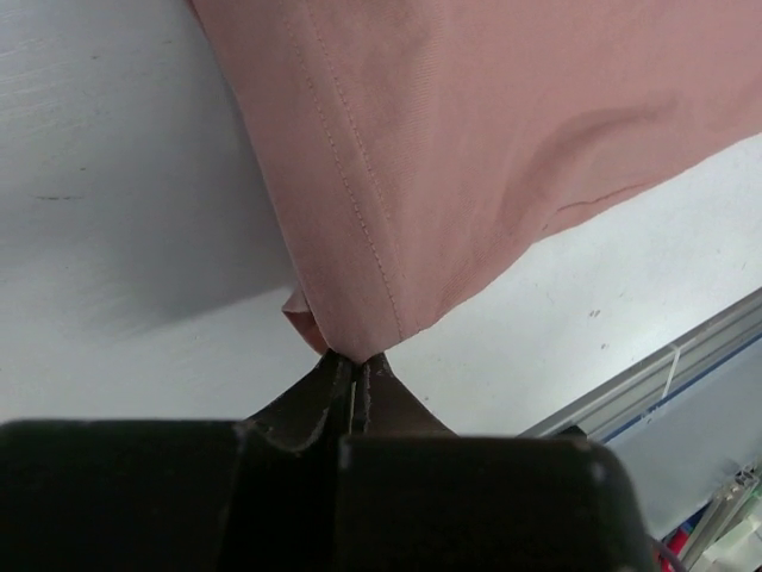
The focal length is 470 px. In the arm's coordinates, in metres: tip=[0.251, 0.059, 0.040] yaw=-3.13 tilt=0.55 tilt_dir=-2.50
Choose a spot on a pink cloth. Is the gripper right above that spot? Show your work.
Pink cloth: at (432, 136)
Where the gripper would land: (322, 290)
Error right in the image ≈ 0.029 m
Error up in the image ≈ 0.060 m
Image right, in the arm's axes = (cos(yaw), sin(yaw)) = (cos(-3.13), sin(-3.13)) = (-1.000, -0.012)
Image up, in the arm's axes = (-sin(yaw), cos(yaw)) = (0.012, -1.000)
Move = error right · image right + error up · image up = 0.029 · (-1.000, -0.012) + 0.060 · (0.012, -1.000) = (-0.028, -0.060) m
Target = tip + move = (0.251, 0.059) + (-0.028, -0.060) = (0.223, -0.001) m
Length of the move = √((-0.028)² + (-0.060)²) = 0.066 m
Lined up (within 0.02 m)? 0.066 ≥ 0.02, so no
